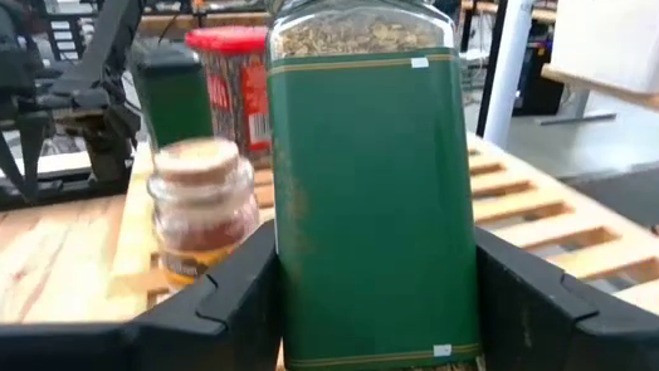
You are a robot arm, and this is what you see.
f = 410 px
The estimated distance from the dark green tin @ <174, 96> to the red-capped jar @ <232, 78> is 0.06 m.
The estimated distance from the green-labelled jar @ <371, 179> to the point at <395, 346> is 0.03 m.
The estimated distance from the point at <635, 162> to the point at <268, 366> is 2.85 m.
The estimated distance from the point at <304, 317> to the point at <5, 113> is 0.43 m.
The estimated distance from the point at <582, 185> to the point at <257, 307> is 2.39 m.
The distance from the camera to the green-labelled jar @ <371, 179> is 0.08 m.
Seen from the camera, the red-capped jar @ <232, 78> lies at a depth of 0.25 m.
